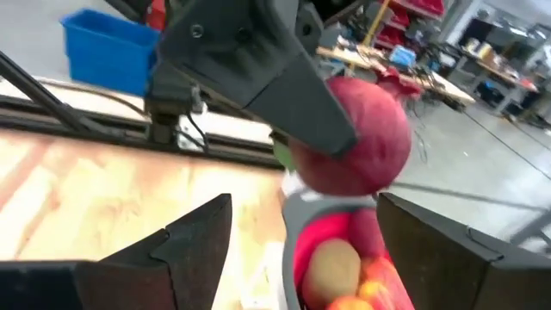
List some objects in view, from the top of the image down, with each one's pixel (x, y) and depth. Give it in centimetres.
1. red storage bin: [400, 17]; 475.8 cm
2. red storage bin: [390, 35]; 475.4 cm
3. blue plastic bin: [401, 55]; 248.2 cm
4. wooden workbench: [506, 77]; 507.2 cm
5. wooden workbench: [60, 198]; 41.3 cm
6. gray basket: [299, 213]; 24.7 cm
7. brown potato: [333, 270]; 23.2 cm

